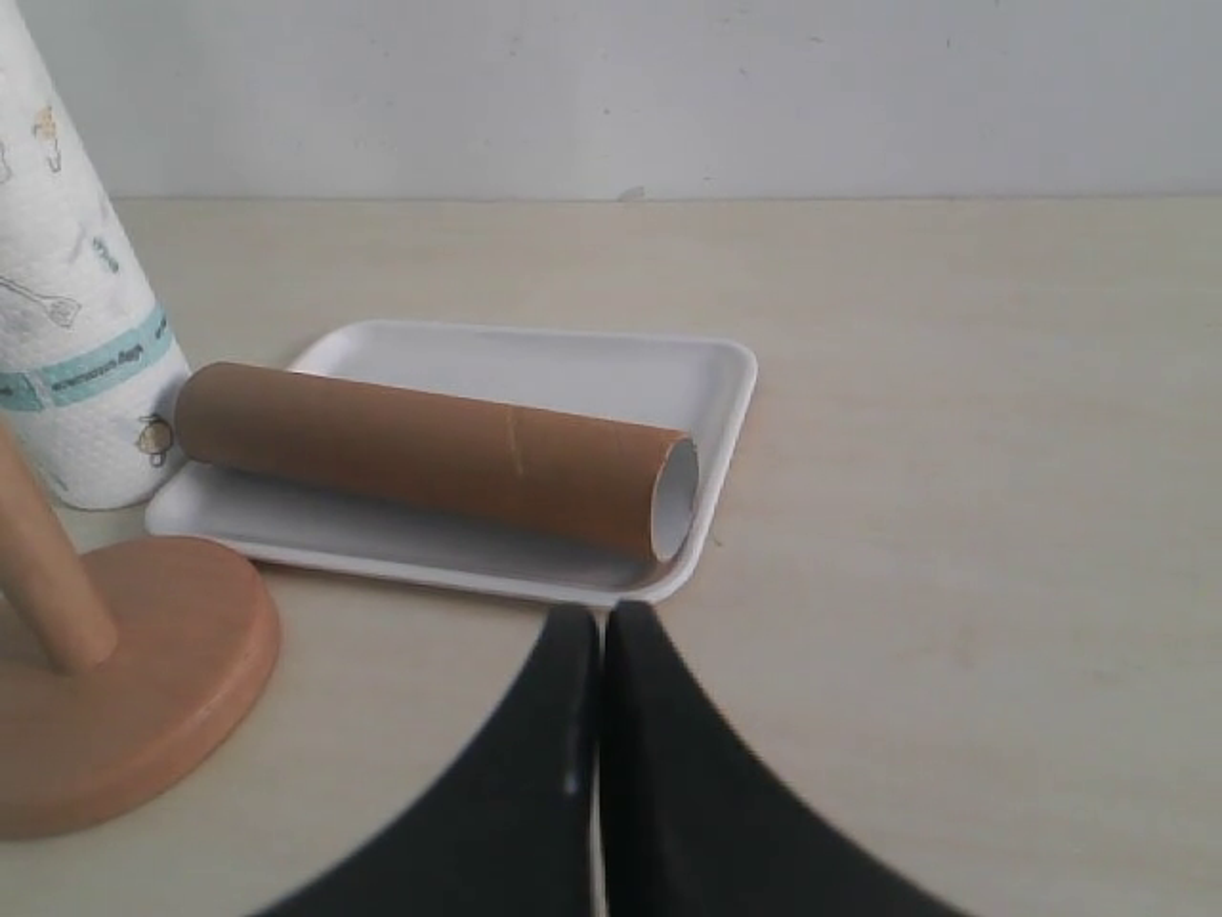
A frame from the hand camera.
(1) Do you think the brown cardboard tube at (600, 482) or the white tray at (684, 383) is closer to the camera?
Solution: The brown cardboard tube.
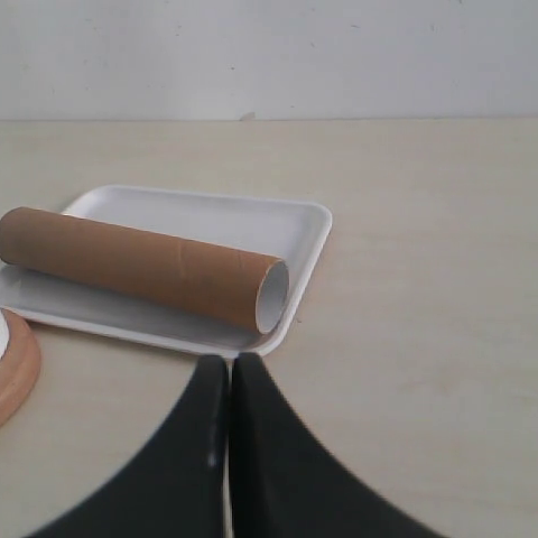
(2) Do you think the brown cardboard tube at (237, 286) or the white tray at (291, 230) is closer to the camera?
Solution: The brown cardboard tube.
